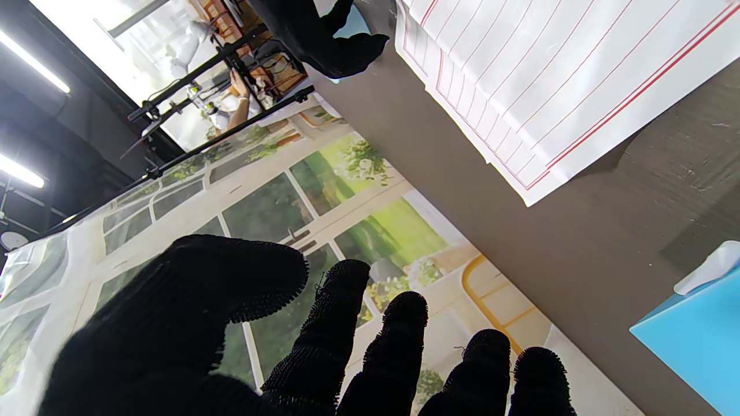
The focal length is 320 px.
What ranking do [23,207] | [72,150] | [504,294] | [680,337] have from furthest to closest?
[72,150] > [23,207] > [504,294] > [680,337]

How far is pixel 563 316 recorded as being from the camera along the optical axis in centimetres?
42.3

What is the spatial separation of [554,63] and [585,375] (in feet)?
1.360

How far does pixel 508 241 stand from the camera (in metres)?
0.434

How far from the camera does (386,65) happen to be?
1.454 feet

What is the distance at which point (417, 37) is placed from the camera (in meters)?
0.329

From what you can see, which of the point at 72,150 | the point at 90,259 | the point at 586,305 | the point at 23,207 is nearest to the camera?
the point at 586,305

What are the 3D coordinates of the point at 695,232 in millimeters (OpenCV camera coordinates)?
(201, 7, 187)

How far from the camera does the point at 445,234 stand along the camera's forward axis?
588 mm

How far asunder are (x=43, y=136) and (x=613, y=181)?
167.81 inches

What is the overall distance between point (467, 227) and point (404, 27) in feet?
1.078

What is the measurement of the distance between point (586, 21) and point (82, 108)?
13.731ft

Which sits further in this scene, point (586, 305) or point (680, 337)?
point (586, 305)

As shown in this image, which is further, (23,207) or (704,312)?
(23,207)

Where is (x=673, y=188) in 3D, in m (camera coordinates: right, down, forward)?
(0.183, -0.019, 0.183)

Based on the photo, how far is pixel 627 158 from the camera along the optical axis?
19.9 cm

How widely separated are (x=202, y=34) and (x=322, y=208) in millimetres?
2143

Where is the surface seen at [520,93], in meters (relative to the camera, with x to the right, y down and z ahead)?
(0.114, -0.092, 0.227)

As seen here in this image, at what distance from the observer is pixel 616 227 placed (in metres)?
0.242

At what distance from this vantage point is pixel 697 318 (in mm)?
149

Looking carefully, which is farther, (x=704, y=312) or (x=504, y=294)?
(x=504, y=294)

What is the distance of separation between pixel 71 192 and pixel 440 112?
13.396ft

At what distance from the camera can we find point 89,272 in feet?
2.705
